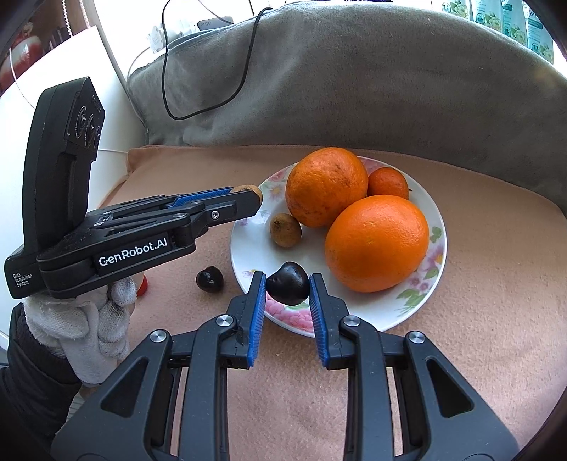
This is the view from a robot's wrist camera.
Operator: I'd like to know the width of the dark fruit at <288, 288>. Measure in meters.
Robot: 0.023m
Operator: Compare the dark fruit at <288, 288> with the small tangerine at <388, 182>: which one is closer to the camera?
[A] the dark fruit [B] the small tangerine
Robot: A
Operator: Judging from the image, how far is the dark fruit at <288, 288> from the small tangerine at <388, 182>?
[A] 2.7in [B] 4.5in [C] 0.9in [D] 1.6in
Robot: B
